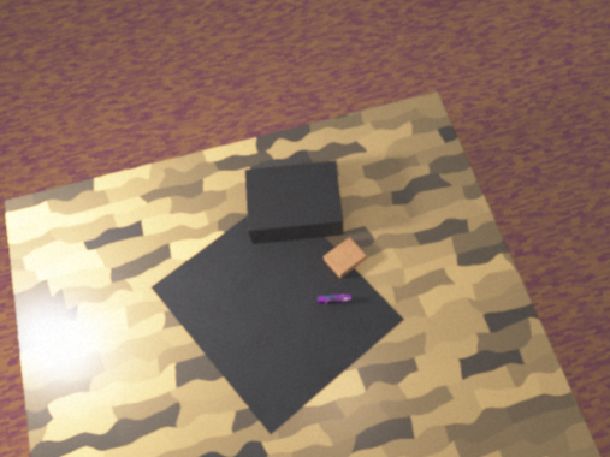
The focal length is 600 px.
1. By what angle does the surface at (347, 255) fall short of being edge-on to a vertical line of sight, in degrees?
90
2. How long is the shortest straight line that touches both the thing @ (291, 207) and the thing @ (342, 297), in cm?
13
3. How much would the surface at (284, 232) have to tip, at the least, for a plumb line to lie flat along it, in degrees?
2
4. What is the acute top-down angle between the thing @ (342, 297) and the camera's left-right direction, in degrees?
2
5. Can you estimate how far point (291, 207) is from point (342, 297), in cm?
20
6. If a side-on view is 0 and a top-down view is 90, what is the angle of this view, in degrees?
62
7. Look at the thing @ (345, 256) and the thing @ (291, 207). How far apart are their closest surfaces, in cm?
2
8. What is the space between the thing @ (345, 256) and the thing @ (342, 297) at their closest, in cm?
4
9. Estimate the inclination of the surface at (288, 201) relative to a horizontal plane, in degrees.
0
